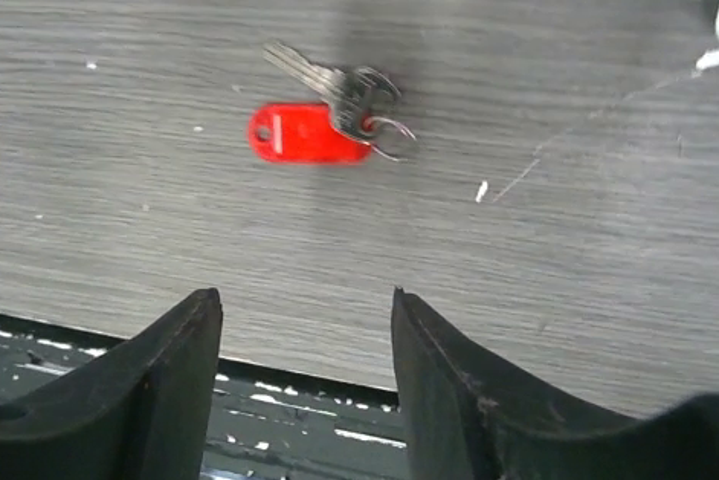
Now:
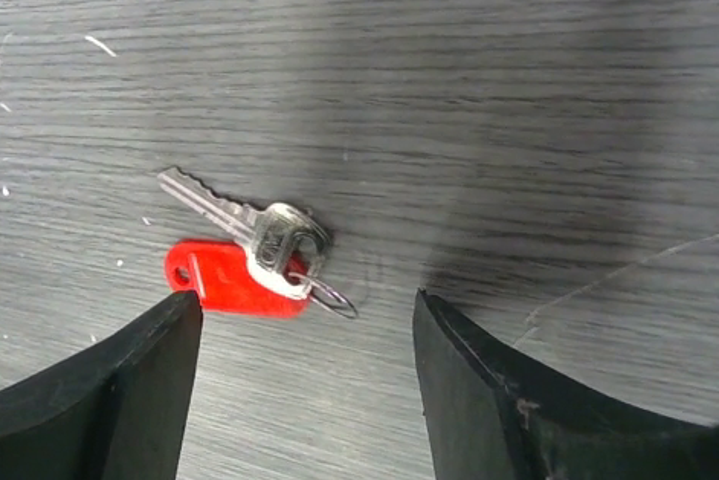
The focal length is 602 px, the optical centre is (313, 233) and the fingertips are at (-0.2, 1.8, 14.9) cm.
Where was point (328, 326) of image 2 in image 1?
[381, 172]
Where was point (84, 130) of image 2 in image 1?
[197, 8]
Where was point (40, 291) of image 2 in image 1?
[99, 163]
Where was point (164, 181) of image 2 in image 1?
[267, 52]
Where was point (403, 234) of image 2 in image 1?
[455, 92]
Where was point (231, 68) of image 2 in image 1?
out of view
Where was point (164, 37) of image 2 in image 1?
out of view
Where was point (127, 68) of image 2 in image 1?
out of view
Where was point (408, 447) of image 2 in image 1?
[428, 273]
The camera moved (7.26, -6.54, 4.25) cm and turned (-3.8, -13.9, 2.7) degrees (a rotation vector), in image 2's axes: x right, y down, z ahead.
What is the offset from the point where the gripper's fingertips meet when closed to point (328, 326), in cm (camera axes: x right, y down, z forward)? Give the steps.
Same point in image 1: (381, 172)
Lens distortion: small
With the camera's turn undone = (381, 172) rotated by (3.8, 13.9, -2.7) degrees = (533, 119)
Parallax in y = 119 - 326 = -207 px
Pixels from centre = 119 - 233 = -114 px
Depth = (focal length × move down - pixels from centre × move ahead) / parallax = (602 × (-6.54) - (-114) × 4.25) / (-207) = (-3937.08 - (-484.5)) / (-207) = -3452.58 / (-207) = 16.7 cm
Right of the camera = (x - centre x) × depth / focal length = (328 - 313) × 16.7 / 602 = 0.4 cm
Down from the camera = (y - centre y) × depth / focal length = (326 - 233) × 16.7 / 602 = 2.6 cm
Offset = (right, down, depth) - fingertips = (0.4, 2.6, 16.7) - (-0.2, 1.8, 14.9) = (0.6, 0.8, 1.8) cm
Between the fingers? no
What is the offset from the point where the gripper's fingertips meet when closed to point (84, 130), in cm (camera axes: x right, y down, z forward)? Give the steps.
Same point in image 1: (197, 8)
Lens distortion: small
With the camera's turn undone = (197, 8) rotated by (3.8, 13.9, -2.7) degrees = (332, -32)
Parallax in x = 332 - 84 = 248 px
Pixels from centre = 332 - 313 = 19 px
Depth = (focal length × move right - pixels from centre × move ahead) / parallax = (602 × 7.26 - 19 × 4.25) / 248 = (4370.52 - 80.75) / 248 = 4289.77 / 248 = 17.3 cm
Right of the camera = (x - centre x) × depth / focal length = (84 - 313) × 17.3 / 602 = -6.6 cm
Down from the camera = (y - centre y) × depth / focal length = (130 - 233) × 17.3 / 602 = -3.0 cm
Offset = (right, down, depth) - fingertips = (-6.6, -3.0, 17.3) - (-0.2, 1.8, 14.9) = (-6.4, -4.8, 2.4) cm
Between the fingers? no
